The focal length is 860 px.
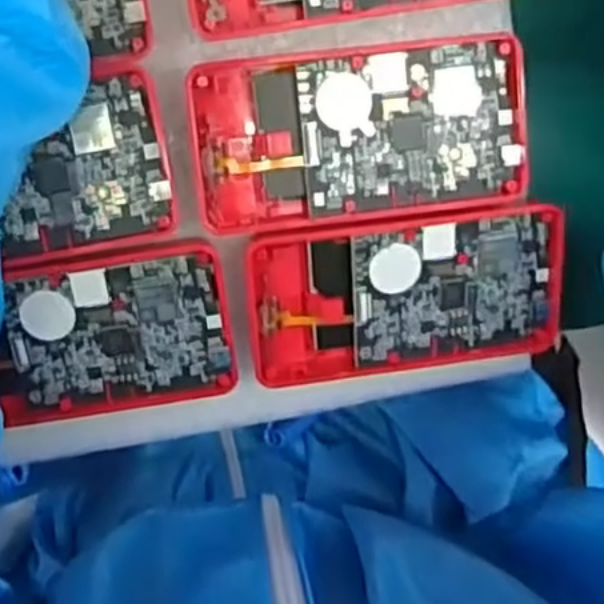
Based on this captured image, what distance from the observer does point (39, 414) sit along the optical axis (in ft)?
1.08

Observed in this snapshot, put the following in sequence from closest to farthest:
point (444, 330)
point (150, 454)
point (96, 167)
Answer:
1. point (96, 167)
2. point (444, 330)
3. point (150, 454)

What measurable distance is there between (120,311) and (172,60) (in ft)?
0.31

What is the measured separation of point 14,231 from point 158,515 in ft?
0.43

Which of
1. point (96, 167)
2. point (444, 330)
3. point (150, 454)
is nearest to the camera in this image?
point (96, 167)

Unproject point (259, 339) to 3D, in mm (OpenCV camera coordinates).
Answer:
(-16, 14, 327)

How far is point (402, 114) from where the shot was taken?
31.5cm

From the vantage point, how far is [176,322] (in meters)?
0.32

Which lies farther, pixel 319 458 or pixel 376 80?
pixel 319 458

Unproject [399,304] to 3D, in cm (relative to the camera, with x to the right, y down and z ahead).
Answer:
(3.7, 0.1, 33.6)

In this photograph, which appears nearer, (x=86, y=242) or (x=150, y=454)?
(x=86, y=242)

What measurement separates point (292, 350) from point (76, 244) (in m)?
0.09

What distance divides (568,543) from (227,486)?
0.635ft

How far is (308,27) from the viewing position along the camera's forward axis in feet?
1.00

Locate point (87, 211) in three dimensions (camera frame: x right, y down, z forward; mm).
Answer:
(-77, -32, 303)

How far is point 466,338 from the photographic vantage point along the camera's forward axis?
349 mm

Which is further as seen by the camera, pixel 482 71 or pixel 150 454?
pixel 150 454

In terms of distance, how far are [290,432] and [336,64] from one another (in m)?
0.21

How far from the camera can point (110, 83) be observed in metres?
0.29

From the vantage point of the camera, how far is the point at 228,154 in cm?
30.9

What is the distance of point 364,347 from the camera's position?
34.1 centimetres

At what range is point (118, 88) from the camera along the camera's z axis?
0.29 meters

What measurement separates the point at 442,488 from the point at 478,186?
0.661 feet
